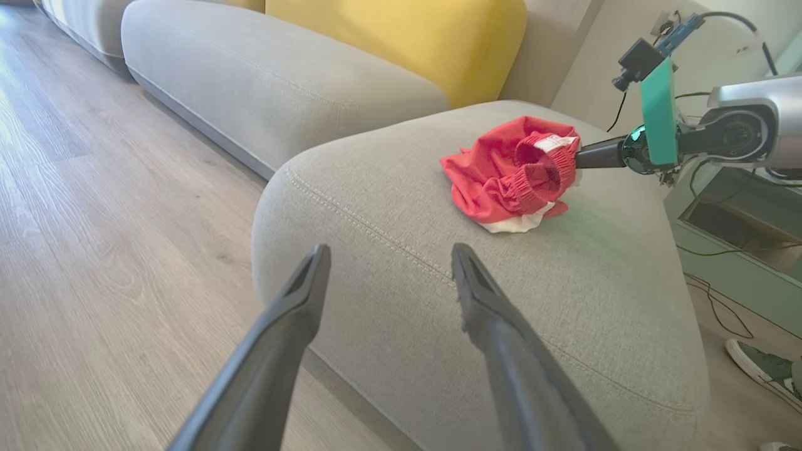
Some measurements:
Width of the garment at (510, 174) please. Report lengths in mm. Just the number. Answer: 144
